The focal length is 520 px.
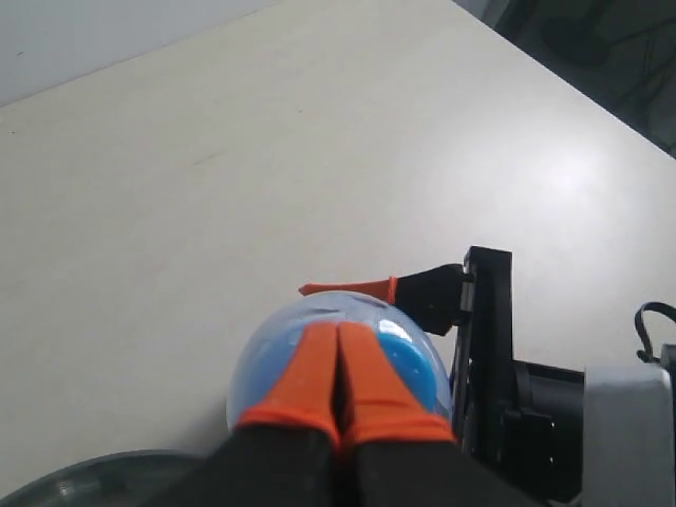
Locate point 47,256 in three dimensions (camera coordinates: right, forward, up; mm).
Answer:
(-188, 342, -17)

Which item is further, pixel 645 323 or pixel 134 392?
pixel 645 323

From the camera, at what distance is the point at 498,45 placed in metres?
0.587

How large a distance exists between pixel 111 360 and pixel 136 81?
0.233 meters

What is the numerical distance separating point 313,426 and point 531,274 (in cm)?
39.5

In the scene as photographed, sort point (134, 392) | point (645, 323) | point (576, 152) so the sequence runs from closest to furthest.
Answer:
1. point (134, 392)
2. point (645, 323)
3. point (576, 152)

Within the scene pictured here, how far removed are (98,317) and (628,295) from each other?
418mm

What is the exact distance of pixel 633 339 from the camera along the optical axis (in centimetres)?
42.7

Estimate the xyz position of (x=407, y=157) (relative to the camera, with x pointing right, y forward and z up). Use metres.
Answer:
(0.064, 0.466, 0.065)

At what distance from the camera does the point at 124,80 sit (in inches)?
16.92

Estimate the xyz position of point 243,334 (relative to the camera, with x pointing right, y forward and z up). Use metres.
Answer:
(-0.062, 0.348, -0.070)

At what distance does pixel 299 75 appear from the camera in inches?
19.06

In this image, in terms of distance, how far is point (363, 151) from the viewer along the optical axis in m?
0.457

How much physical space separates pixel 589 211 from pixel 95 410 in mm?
437

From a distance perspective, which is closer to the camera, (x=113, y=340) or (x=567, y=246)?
(x=113, y=340)

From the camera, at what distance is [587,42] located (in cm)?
163.6

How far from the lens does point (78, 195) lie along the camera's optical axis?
1.211 feet

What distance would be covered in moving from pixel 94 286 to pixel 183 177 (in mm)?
104

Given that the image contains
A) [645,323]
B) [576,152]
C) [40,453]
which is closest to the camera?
[40,453]

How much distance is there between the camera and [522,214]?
466 millimetres

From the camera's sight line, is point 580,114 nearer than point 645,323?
No

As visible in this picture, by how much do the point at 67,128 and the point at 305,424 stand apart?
38.7 centimetres

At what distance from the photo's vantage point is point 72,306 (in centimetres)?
33.0
